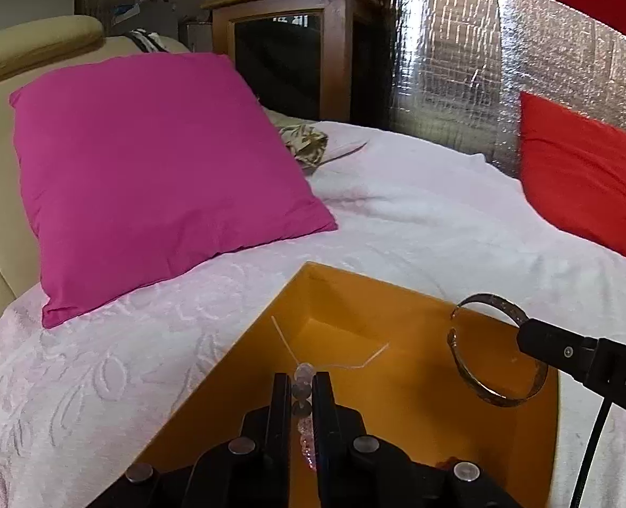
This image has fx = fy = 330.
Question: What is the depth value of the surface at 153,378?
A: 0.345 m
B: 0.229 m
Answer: B

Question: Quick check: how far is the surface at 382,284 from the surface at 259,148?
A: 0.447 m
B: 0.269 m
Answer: B

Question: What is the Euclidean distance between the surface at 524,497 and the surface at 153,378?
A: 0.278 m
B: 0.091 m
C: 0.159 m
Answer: A

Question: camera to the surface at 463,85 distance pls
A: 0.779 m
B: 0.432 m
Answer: A

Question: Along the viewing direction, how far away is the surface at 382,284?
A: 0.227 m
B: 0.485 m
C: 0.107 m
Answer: A

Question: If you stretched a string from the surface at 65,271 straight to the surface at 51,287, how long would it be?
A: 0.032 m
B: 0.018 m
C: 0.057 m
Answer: A

